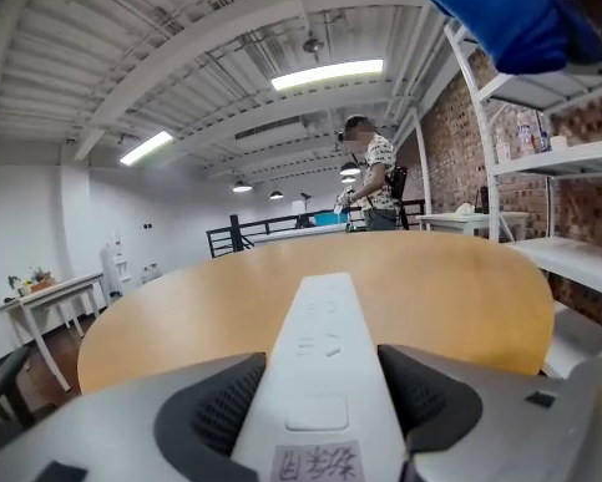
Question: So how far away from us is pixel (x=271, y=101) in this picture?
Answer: Around 2.80 meters.

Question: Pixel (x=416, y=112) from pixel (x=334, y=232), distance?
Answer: That's roughly 3.09 meters.

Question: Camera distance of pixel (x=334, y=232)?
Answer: 1.43 meters, roughly.

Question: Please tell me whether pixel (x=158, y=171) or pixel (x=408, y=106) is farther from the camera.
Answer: I'd go with pixel (x=158, y=171).

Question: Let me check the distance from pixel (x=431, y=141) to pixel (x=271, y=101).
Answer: Around 2.69 meters, point to point.

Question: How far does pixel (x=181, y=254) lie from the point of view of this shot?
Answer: Somewhere near 4.19 meters.

